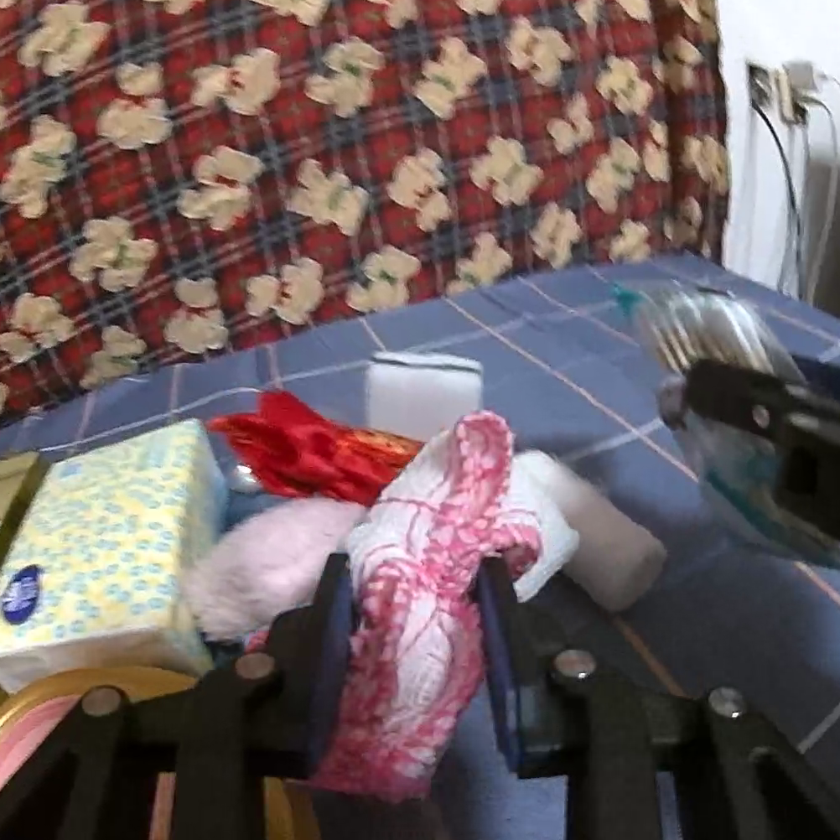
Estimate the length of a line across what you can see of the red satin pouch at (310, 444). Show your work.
Actual span ≈ 2.8 cm
Edges: (291, 497), (322, 416)
Span in pixels = √((322 − 291)² + (497 − 416)²) = 87 px
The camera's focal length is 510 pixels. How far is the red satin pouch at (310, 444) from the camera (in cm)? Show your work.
Depth = focal length × actual span / span in pixels = 510 × 2.8 / 87 = 16.4 cm
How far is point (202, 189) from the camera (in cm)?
37.1
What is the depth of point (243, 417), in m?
0.159
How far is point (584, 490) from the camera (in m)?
0.201
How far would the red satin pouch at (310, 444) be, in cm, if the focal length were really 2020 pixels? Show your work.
Depth = focal length × actual span / span in pixels = 2020 × 2.8 / 87 = 65.0 cm
